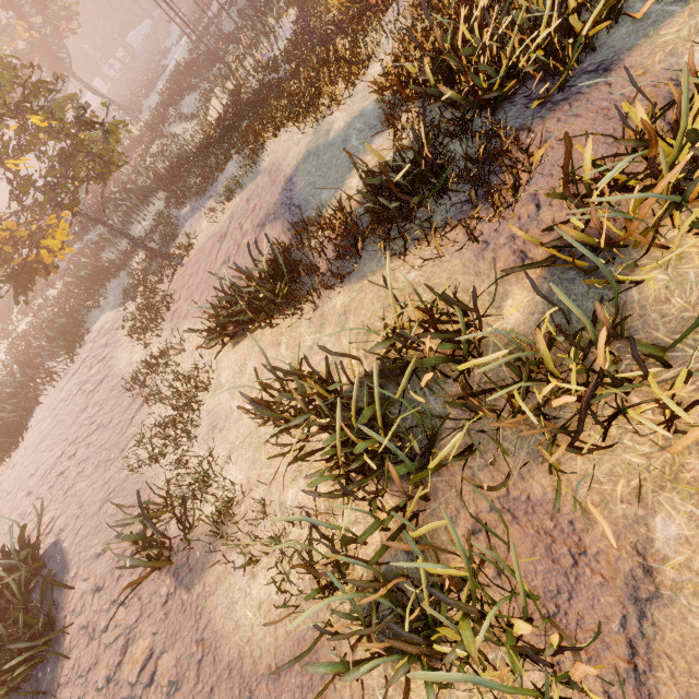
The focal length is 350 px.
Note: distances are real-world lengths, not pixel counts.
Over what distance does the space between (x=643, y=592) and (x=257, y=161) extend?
12.4 metres

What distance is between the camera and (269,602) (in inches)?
174

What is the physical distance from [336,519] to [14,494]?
10.4 meters

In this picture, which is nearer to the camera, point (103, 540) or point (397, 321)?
point (397, 321)

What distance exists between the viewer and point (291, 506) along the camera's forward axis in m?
4.63

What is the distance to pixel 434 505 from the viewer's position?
3842 mm

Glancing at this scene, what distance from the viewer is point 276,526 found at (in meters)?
4.84

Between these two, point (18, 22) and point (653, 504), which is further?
point (18, 22)

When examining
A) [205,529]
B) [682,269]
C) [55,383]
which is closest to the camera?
[682,269]

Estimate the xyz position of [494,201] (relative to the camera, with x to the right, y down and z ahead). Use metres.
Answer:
(1.95, -1.99, 4.70)

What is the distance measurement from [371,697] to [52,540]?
25.4 ft

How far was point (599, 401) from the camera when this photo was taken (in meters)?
3.12

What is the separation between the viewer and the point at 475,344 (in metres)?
3.72

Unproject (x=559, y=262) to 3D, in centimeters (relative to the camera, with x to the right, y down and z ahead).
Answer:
(241, -99, 400)

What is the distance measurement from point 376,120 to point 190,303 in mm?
6918

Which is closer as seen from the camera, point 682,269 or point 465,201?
point 682,269

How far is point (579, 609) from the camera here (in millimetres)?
2812

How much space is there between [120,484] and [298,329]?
5.25 metres

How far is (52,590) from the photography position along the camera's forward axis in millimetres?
6344

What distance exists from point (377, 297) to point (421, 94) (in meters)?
4.52

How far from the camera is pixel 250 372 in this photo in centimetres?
703

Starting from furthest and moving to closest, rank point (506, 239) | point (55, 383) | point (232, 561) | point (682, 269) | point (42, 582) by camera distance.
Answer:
point (55, 383), point (42, 582), point (232, 561), point (506, 239), point (682, 269)

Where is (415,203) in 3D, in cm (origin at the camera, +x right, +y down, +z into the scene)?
(100, -221, 530)
